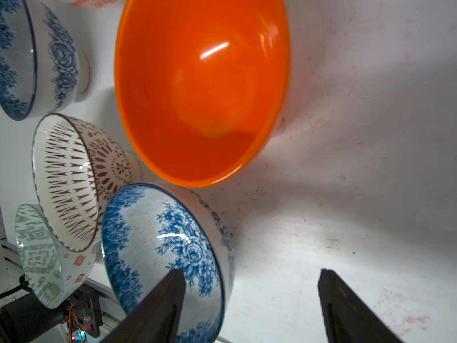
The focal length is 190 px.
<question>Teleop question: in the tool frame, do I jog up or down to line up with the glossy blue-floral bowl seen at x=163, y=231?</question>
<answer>Move the gripper down.</answer>
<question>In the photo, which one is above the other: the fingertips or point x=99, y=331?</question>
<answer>The fingertips appear above point x=99, y=331 in the photo.</answer>
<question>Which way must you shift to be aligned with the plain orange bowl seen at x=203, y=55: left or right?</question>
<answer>I'd say left.</answer>
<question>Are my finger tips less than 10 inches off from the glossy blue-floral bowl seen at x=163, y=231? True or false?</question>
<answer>True.</answer>
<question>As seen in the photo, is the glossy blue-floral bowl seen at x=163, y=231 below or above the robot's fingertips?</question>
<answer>In the photo, the glossy blue-floral bowl seen at x=163, y=231 is above the robot's fingertips.</answer>
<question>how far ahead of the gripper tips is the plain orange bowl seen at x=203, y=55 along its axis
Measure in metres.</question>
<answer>Estimated 0.090 metres.</answer>
